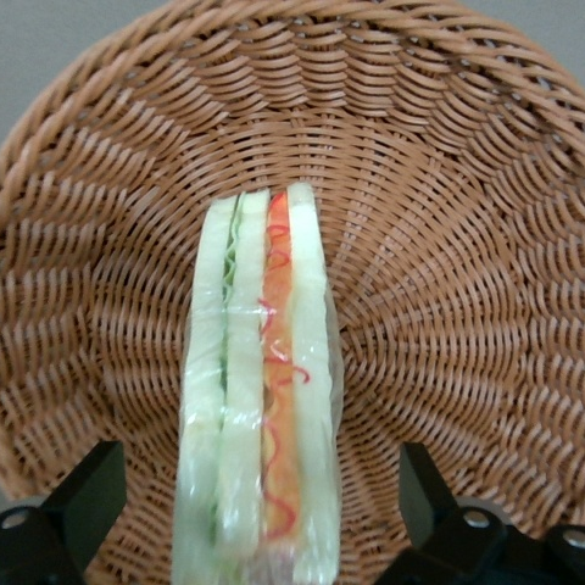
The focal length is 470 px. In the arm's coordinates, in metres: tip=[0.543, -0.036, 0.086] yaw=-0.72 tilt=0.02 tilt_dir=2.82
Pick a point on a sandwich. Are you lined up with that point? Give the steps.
Sandwich: pixel (262, 404)
Where the gripper would land: (265, 450)
Error right in the image ≈ 0.001 m
Error up in the image ≈ 0.021 m
Image right, in the arm's axes = (cos(yaw), sin(yaw)) = (cos(-0.72), sin(-0.72)) = (0.752, -0.659)
Image up, in the arm's axes = (-sin(yaw), cos(yaw)) = (0.659, 0.752)
Move = error right × image right + error up × image up = 0.001 × (0.752, -0.659) + 0.021 × (0.659, 0.752) = (0.015, 0.015) m
Goal = tip + move = (0.543, -0.036) + (0.015, 0.015) = (0.558, -0.021) m
Distance to move = √(0.015² + 0.015²) = 0.021 m
Lined up (within 0.02 m)? 0.021 ≥ 0.02, so no
